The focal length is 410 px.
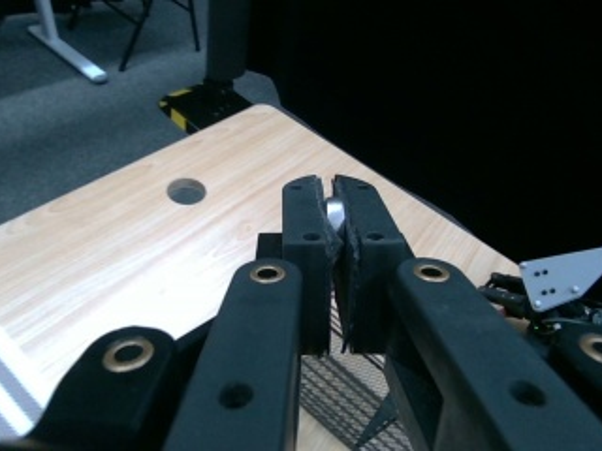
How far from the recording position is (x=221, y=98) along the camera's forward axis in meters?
1.70

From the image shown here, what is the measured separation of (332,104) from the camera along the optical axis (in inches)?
54.85

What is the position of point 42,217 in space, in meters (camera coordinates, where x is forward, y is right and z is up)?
(0.466, -0.297, 0.010)

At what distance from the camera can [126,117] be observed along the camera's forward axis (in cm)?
163.5

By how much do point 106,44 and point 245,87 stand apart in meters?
0.72

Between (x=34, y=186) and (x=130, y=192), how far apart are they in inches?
40.47

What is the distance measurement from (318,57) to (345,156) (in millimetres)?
823

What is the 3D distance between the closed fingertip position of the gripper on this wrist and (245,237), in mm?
406

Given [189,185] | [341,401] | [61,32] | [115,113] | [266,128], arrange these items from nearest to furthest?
[341,401] → [189,185] → [266,128] → [115,113] → [61,32]

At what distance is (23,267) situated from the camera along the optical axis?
420 mm

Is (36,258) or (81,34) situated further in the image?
(81,34)

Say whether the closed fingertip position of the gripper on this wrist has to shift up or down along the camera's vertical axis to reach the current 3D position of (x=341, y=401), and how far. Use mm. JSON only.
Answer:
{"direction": "down", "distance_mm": 172}

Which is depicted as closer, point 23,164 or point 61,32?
point 23,164

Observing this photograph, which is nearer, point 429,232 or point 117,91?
point 429,232

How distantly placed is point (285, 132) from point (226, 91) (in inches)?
44.33

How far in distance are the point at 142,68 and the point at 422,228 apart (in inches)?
68.79

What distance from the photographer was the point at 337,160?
0.65 m

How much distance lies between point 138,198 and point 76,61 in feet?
5.28

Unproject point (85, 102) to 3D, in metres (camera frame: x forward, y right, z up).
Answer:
(1.640, -0.869, 0.497)

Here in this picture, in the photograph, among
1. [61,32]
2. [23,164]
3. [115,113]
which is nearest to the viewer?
[23,164]

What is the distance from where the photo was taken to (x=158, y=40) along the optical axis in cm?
209.0

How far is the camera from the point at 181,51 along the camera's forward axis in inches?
81.19

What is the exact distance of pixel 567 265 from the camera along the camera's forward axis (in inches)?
14.95

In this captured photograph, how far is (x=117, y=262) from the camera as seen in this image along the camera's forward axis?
1.466ft

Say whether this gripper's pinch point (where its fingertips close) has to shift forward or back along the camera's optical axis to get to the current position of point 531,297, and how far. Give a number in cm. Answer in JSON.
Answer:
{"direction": "forward", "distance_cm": 27.4}

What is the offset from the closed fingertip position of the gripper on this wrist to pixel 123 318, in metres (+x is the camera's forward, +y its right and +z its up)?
(0.298, -0.182, -0.098)

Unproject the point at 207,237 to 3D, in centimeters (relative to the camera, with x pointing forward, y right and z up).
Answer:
(49.4, -11.2, -1.5)
